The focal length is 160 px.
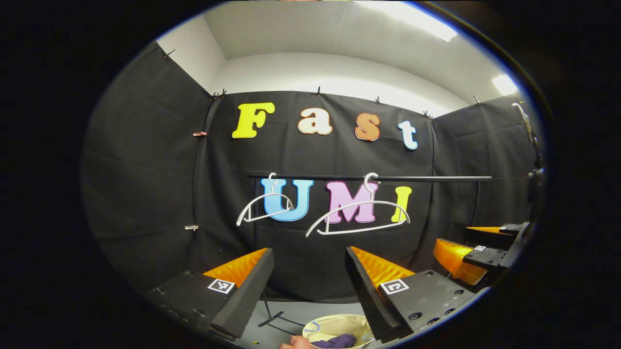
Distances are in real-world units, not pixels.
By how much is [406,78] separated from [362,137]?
997 mm

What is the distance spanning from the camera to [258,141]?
0.767 meters

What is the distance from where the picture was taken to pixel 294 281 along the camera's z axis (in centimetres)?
70.8

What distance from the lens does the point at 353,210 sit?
0.760 metres

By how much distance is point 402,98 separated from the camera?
34.67 inches

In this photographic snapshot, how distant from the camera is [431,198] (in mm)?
775

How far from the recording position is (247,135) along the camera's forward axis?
2.507ft

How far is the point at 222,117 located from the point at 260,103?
0.817 ft

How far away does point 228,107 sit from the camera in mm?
772

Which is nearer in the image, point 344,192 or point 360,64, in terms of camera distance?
point 344,192

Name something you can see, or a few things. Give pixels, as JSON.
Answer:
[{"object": "round cream-coloured fabric laundry hamper", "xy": [335, 324]}, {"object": "thin black horizontal clothes rail", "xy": [427, 178]}]

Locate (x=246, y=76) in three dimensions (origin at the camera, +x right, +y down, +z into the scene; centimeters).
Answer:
(-45.4, -80.8, 81.3)

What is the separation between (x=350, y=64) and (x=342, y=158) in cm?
94.4

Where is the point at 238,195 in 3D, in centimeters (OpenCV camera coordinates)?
(-36.6, 11.1, 72.9)

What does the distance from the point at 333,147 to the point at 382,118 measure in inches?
16.28

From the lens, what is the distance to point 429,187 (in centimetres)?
79.4

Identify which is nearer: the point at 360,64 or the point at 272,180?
the point at 272,180

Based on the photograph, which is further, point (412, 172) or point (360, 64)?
point (360, 64)
